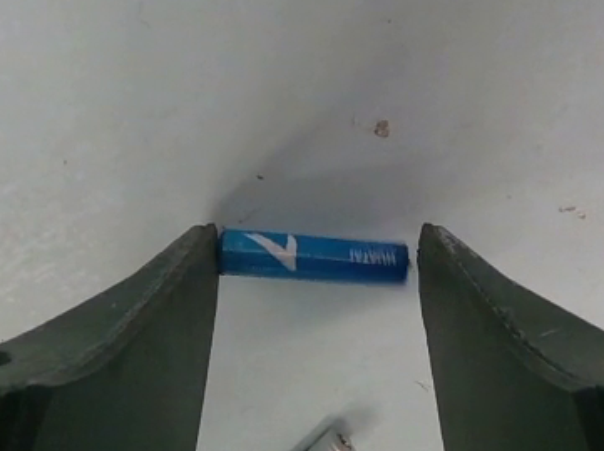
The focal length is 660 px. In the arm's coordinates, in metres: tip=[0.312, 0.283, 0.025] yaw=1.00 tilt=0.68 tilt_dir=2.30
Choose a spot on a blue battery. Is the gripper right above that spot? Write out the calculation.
Blue battery: pixel (271, 254)
Spot straight below the gripper: (315, 235)
Gap right in the picture ≈ -0.010 m
Gap up in the picture ≈ -0.003 m
Picture right, in the arm's axes = (cos(yaw), sin(yaw)) = (cos(1.00), sin(1.00)) = (0.540, 0.841)
Picture up, in the arm's axes = (-sin(yaw), cos(yaw)) = (-0.841, 0.540)
Move = gap right * picture right + gap up * picture up = -0.010 * (0.540, 0.841) + (-0.003) * (-0.841, 0.540) = (-0.003, -0.010) m
Target = tip + move = (0.312, 0.283) + (-0.003, -0.010) = (0.309, 0.273) m
Distance to move = sqrt((-0.003)^2 + (-0.010)^2) = 0.010 m
Lined up (within 0.02 m)? 0.010 < 0.02, so yes
